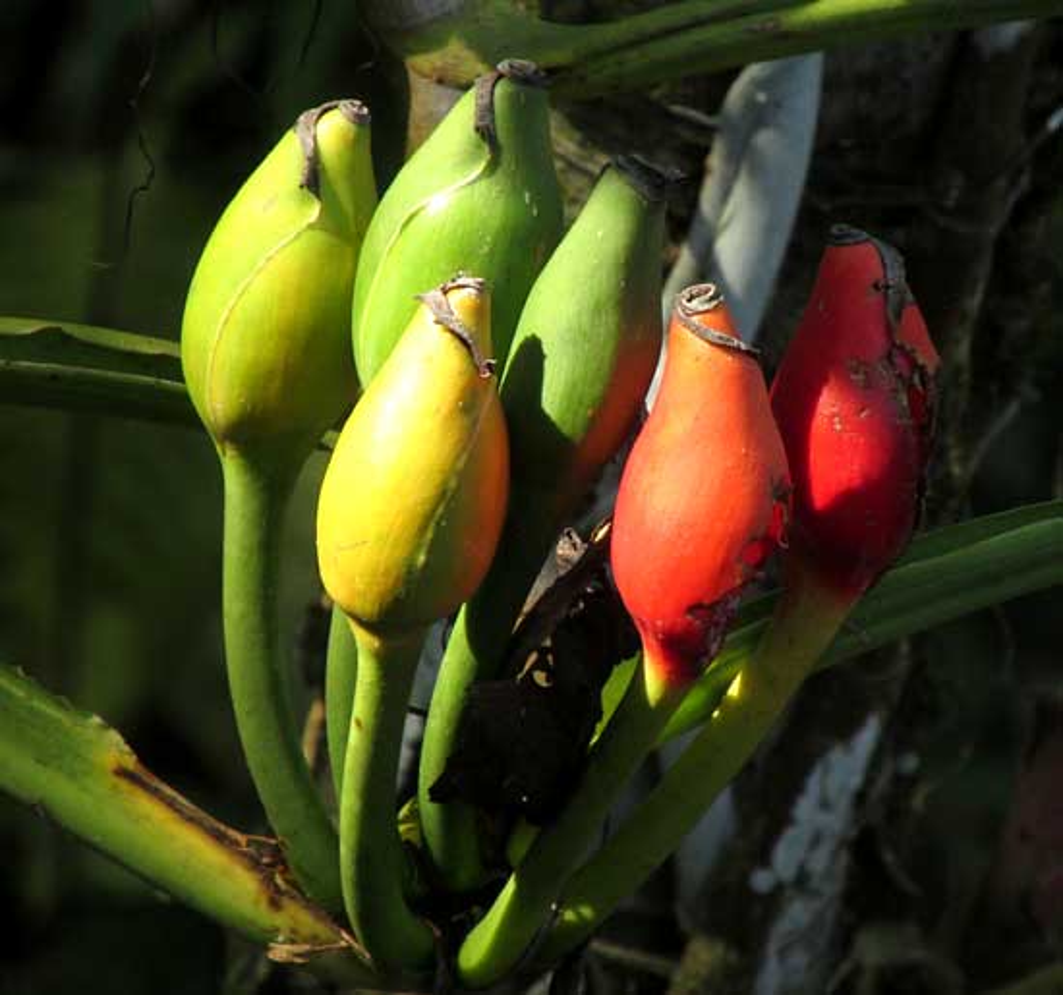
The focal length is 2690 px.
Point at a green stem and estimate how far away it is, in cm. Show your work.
Pixel: (269, 677)
Edge pixels: (234, 453), (312, 897)
Span in the image = √((312 − 234)² + (897 − 453)²) = 451 px
Physical span ≈ 9.4 cm
Distance = focal length × physical span / span in the image = 2690 × 9.4 / 451 = 56.1 cm
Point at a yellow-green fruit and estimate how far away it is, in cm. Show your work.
Pixel: (283, 290)
Edge pixels: (244, 449), (329, 105)
Span in the image = √((329 − 244)² + (449 − 105)²) = 354 px
Physical span ≈ 7.1 cm
Distance = focal length × physical span / span in the image = 2690 × 7.1 / 354 = 54.0 cm
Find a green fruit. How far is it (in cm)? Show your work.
Pixel: (553, 443)
Edge pixels: (437, 866), (640, 165)
Span in the image = √((640 − 437)² + (866 − 165)²) = 730 px
Physical span ≈ 14.1 cm
Distance = focal length × physical span / span in the image = 2690 × 14.1 / 730 = 52.0 cm
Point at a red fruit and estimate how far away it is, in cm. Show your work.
Pixel: (698, 493)
Edge pixels: (675, 682), (714, 288)
Span in the image = √((714 − 675)² + (682 − 288)²) = 396 px
Physical span ≈ 7.4 cm
Distance = focal length × physical span / span in the image = 2690 × 7.4 / 396 = 50.3 cm
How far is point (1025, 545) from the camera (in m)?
0.586
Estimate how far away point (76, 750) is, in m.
0.572
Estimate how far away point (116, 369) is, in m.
0.609
